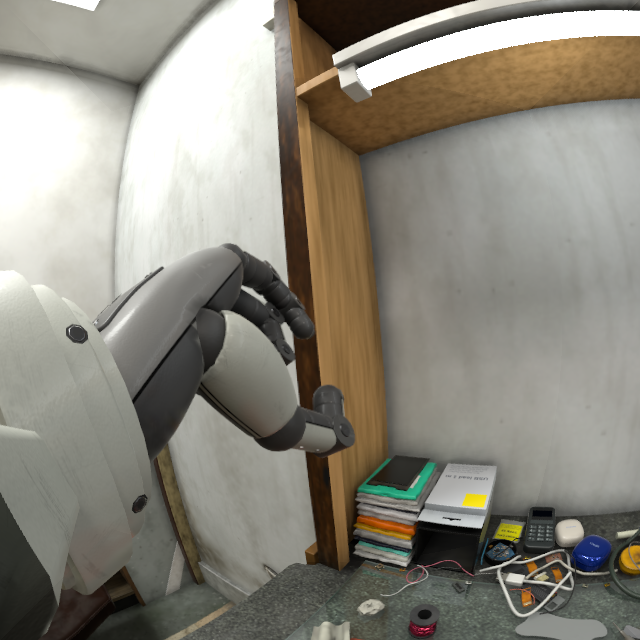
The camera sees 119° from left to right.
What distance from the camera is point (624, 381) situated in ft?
0.831

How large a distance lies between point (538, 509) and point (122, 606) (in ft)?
4.700

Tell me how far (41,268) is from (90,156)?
62.3 centimetres

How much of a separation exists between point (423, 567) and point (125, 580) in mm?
1276

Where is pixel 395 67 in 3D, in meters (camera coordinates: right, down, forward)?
(0.070, -0.235, 0.214)

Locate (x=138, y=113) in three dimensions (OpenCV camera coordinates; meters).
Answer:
(-0.969, -1.103, 1.188)

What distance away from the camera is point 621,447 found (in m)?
0.247

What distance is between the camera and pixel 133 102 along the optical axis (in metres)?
1.253

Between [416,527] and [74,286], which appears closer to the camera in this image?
[416,527]

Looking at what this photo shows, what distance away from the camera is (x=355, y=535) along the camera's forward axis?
368mm

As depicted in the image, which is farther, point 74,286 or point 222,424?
point 74,286

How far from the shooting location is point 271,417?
0.084m

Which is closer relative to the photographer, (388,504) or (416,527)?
(416,527)

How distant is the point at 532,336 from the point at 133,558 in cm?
137.0

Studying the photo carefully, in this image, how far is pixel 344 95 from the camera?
12.21 inches

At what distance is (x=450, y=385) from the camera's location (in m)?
0.405

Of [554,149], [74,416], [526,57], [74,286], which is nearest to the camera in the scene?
[74,416]

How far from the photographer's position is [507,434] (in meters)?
0.354

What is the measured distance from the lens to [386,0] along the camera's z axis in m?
0.325

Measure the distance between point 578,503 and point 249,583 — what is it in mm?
995

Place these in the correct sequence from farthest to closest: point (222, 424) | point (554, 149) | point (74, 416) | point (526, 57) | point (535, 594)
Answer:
point (222, 424) > point (554, 149) > point (526, 57) > point (535, 594) > point (74, 416)

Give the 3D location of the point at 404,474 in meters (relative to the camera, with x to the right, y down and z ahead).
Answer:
(0.116, 0.213, 0.378)

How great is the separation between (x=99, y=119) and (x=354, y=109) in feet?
5.401
